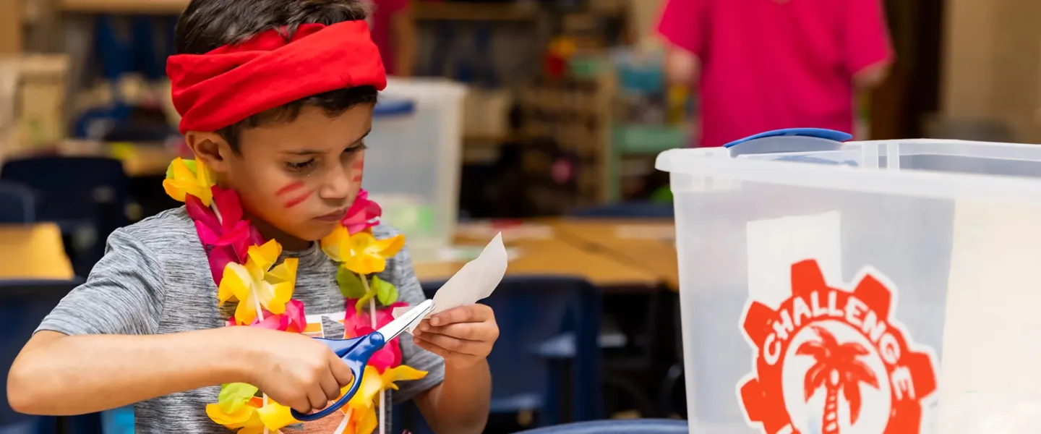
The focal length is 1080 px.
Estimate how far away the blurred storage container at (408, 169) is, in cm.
220.3
